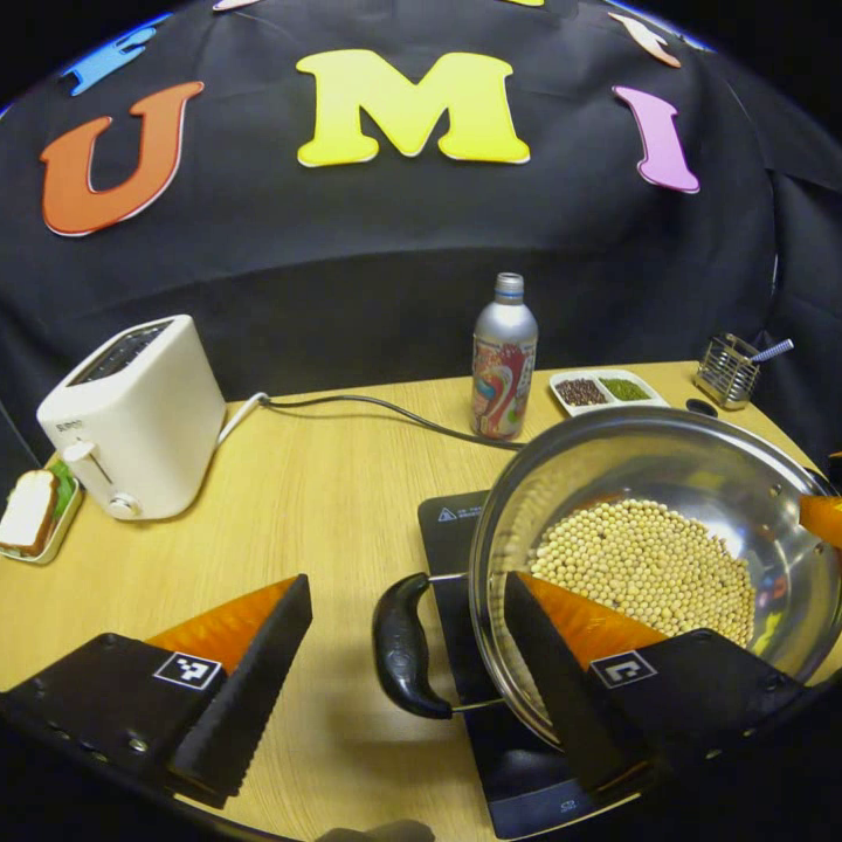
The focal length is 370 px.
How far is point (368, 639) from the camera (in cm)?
19.7
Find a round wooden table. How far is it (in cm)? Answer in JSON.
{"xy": [303, 491], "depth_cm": 31.1}
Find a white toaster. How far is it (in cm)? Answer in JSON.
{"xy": [138, 414], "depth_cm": 22.4}
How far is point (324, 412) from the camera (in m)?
0.412
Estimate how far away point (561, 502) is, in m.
0.213
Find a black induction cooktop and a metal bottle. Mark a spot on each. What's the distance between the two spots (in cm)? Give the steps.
Black induction cooktop: pixel (451, 529), depth ≈ 23.8 cm
Metal bottle: pixel (503, 358), depth ≈ 30.8 cm
Difference in the image plane ≈ 15.2 cm
Depth difference = 30.8 − 23.8 = 7.0 cm
Straight-line distance = √(difference in the image plane² + depth difference²) = √(15.2² + 7.0²) = 16.7 cm
